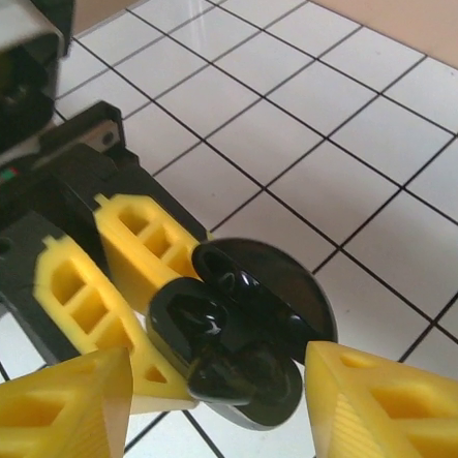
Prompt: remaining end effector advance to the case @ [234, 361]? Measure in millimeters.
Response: 6

